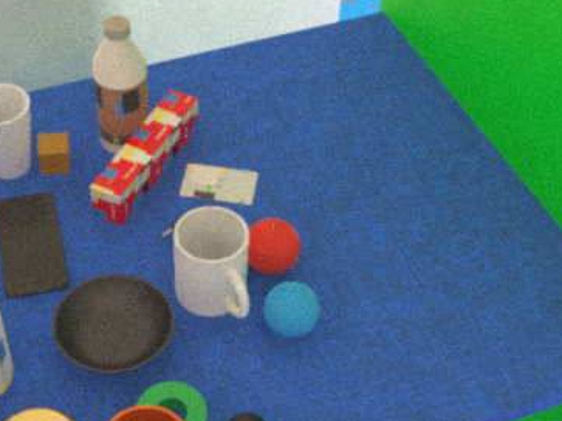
Of the two, the spot at pixel (231, 180) and the mug seen at (211, 277), the farther is the spot at pixel (231, 180).
Of the two, the ball seen at (291, 308) and the spot at pixel (260, 146), the farther is the spot at pixel (260, 146).
Relative to the camera, the cup seen at (2, 138) sits at a depth of 110.4 centimeters.
The spot at pixel (277, 304) lies at roughly 100.1 centimeters from the camera.
Looking at the spot at pixel (20, 395) and the spot at pixel (64, 135), the camera sits closer to the spot at pixel (20, 395).
Going straight from the mug seen at (211, 277) to the spot at pixel (20, 395) covers 22.1 centimeters.
Taking depth into account, the cup seen at (2, 138) and the ball seen at (291, 308) are 38.7 centimeters apart.
